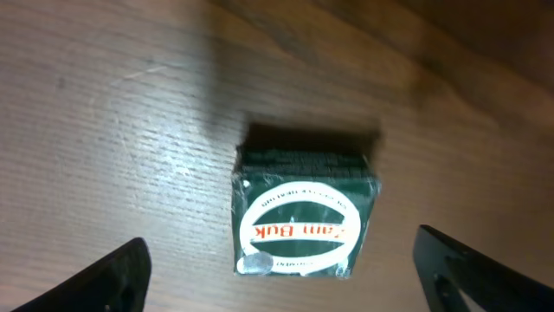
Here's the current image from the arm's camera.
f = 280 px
From the wrist cam's viewpoint, getting the tool on the dark green Zam-Buk box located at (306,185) means going up.
Compared with the jaws, the dark green Zam-Buk box is off to the right.
The camera sees the dark green Zam-Buk box at a depth of 11.5 centimeters.
